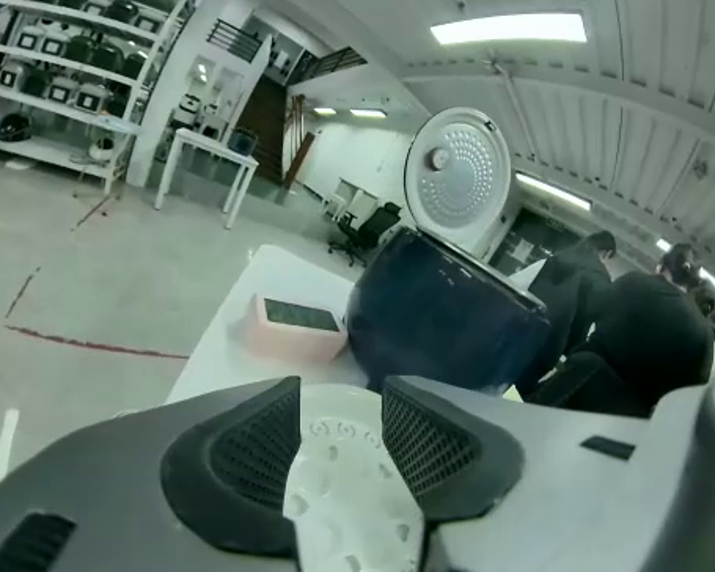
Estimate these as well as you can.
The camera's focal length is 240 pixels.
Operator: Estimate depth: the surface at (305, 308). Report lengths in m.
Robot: 0.331
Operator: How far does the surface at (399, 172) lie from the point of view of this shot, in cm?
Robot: 384.2
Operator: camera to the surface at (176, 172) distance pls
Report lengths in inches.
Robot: 80.9
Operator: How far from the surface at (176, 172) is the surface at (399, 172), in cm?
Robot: 339.6
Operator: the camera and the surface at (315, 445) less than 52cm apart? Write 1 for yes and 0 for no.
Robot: 1
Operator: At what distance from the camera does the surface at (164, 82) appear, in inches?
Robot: 53.2
